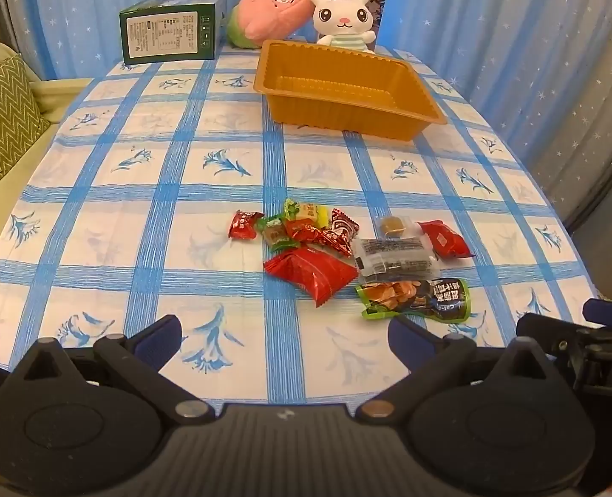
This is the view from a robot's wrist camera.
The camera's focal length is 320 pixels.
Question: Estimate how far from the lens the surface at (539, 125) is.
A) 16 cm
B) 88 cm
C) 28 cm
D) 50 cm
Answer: B

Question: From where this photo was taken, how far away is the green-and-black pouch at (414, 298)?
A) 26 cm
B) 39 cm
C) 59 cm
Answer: A

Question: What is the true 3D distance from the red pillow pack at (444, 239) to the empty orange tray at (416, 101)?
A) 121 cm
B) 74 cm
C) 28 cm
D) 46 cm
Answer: C

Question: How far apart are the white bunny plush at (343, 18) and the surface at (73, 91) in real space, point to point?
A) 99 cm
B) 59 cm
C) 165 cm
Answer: A

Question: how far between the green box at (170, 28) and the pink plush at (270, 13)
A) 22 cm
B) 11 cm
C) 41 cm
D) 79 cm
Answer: A

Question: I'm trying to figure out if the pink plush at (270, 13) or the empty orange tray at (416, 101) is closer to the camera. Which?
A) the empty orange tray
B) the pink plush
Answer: A

